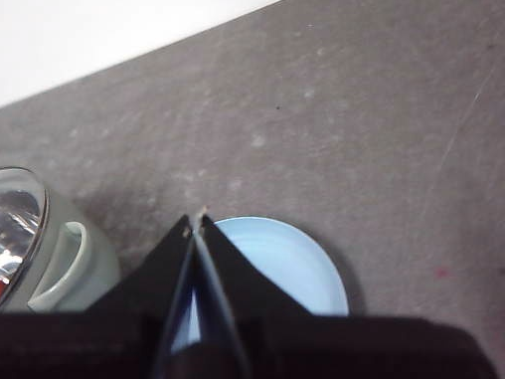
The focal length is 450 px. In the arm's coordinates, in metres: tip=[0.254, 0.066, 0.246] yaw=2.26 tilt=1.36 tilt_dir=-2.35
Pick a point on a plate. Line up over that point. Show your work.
Plate: at (286, 272)
Going straight down, the gripper lands: below the picture
Offset right in the picture ≈ -0.017 m
Offset up in the picture ≈ 0.154 m
Picture right, in the arm's axes = (cos(yaw), sin(yaw)) = (cos(2.26), sin(2.26)) = (-0.636, 0.772)
Picture up, in the arm's axes = (-sin(yaw), cos(yaw)) = (-0.772, -0.636)
Move = offset right * picture right + offset up * picture up = -0.017 * (-0.636, 0.772) + 0.154 * (-0.772, -0.636) = (-0.108, -0.111) m
Goal = tip + move = (0.254, 0.066) + (-0.108, -0.111) = (0.146, -0.045) m
Distance to move = sqrt((-0.108)^2 + (-0.111)^2) = 0.155 m
Lined up to begin with (within 0.02 m)? 0.155 >= 0.02, so no
